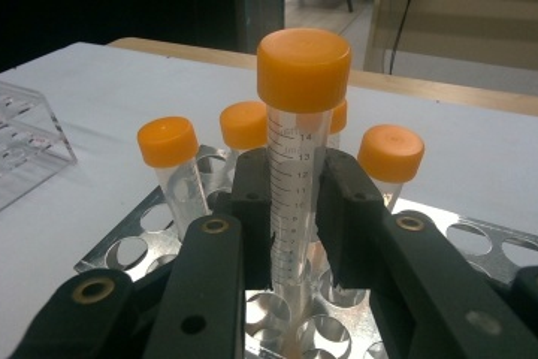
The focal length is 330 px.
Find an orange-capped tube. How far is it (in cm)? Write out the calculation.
Pixel: (392, 145)
Opposite edges: (361, 143), (412, 178)
Span in the image = √((412 − 361)² + (178 − 143)²) = 62 px
Actual span ≈ 2.0 cm
Depth = focal length × actual span / span in the image = 330 × 2.0 / 62 = 10.6 cm
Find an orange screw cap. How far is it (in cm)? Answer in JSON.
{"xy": [242, 115], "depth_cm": 12.6}
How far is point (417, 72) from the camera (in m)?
2.050
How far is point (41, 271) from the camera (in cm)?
22.5
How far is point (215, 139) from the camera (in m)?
0.342
